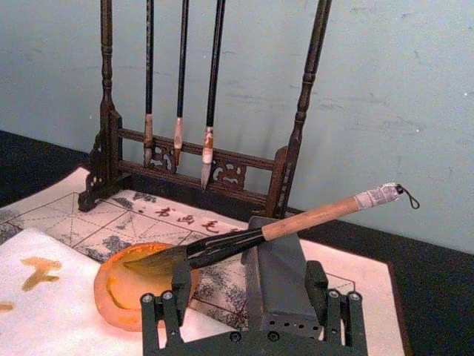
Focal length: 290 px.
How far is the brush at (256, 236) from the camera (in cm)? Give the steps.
Real size ≈ 24.0 cm
Edge pixels: (137, 272), (402, 193)
Size in the image = √((402 − 137)² + (272 − 193)²) = 277 px
Distance = focal length × real size ÷ size in the image = 290 × 24.0 ÷ 277 = 25.1 cm
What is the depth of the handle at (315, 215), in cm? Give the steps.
Real size ≈ 11.1 cm
Edge pixels: (263, 232), (396, 190)
Size in the image = √((396 − 263)² + (232 − 190)²) = 139 px
Distance = focal length × real size ÷ size in the image = 290 × 11.1 ÷ 139 = 23.2 cm
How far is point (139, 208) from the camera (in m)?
0.414
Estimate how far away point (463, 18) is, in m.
0.328
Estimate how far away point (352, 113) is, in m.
0.401
